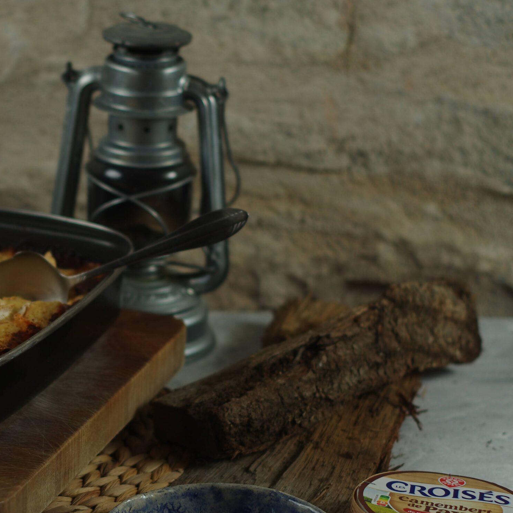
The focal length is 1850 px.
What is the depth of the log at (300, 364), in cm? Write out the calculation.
Endpoints: (156, 436), (474, 303)
Real size ≈ 27.4 cm
Apparent size = √((474 - 156)² + (436 - 303)²) = 345 px
Depth = focal length · real size / apparent size = 1850 · 27.4 / 345 = 146.9 cm
